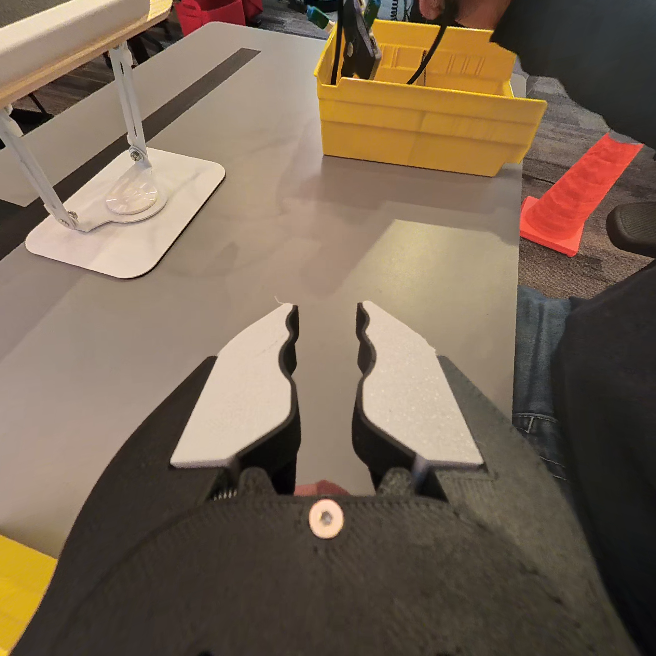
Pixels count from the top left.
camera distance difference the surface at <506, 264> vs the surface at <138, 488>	28.2 cm.
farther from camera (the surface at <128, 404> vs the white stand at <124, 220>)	The white stand at <124, 220>.
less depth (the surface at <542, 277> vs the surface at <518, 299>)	The surface at <518, 299>.
